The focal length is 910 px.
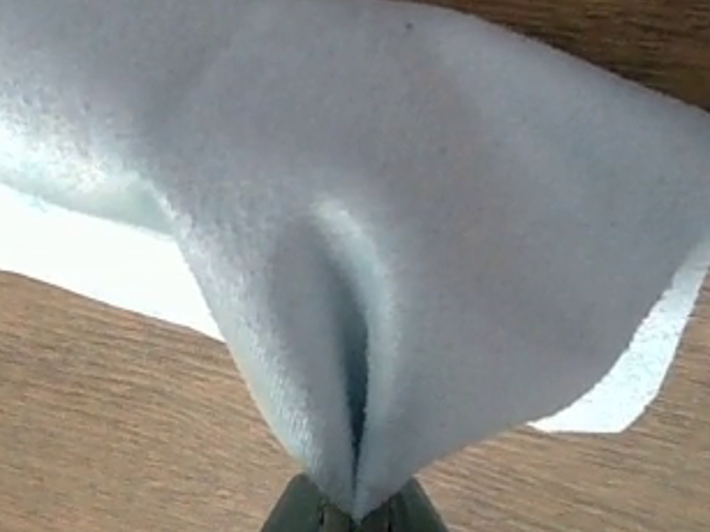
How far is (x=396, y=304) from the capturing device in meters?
0.087

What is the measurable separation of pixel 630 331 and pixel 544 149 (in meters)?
0.021

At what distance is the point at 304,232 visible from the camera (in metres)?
0.087

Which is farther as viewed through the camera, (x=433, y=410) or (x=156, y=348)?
(x=156, y=348)

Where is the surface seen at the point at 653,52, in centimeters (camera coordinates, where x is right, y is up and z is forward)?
(3.1, 2.2, 9.2)

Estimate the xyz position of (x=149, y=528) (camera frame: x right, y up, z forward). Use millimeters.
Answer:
(-39, -49, 174)

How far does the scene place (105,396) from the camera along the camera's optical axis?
6.07 inches

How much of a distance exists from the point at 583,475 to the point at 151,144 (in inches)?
3.12

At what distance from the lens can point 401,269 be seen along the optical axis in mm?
87

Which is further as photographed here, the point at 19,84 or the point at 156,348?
the point at 156,348

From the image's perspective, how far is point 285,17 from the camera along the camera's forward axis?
3.54 inches

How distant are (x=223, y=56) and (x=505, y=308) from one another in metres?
0.038

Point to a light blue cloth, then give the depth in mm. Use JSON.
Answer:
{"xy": [297, 176], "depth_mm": 87}

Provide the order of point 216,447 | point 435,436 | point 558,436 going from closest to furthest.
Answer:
1. point 435,436
2. point 558,436
3. point 216,447

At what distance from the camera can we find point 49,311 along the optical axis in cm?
14.6

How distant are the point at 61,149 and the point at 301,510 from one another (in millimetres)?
43

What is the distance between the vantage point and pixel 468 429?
9.0 cm

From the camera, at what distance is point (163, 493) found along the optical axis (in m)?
0.166
